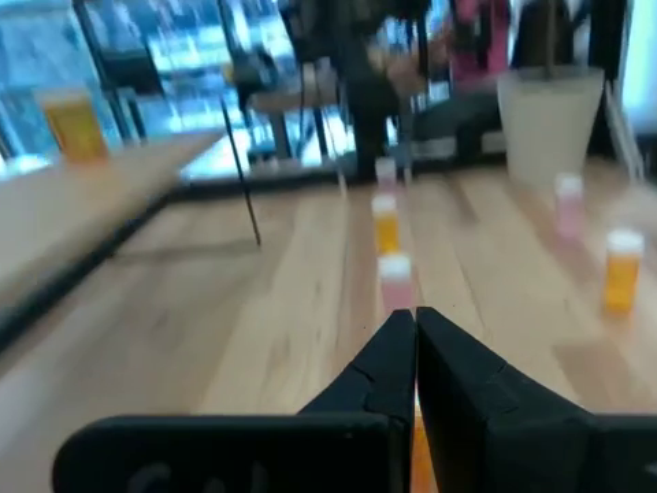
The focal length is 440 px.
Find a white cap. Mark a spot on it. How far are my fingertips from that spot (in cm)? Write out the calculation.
Where the fingertips would meet: at (411, 328), depth: about 11.0 cm
White cap: at (626, 241), depth: about 33.9 cm
Forward = object depth - fingertip depth = 33.9 - 11.0 = 22.9 cm
Right of the fingertips: about 18.7 cm
Down from the fingertips: about -2.6 cm
Distance = sqrt(forward^2 + right^2 + down^2) = sqrt(22.9^2 + 18.7^2 + (-2.6)^2) = 29.7 cm
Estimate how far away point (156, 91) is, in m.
3.805
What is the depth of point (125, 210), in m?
0.296
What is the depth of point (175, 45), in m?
3.788
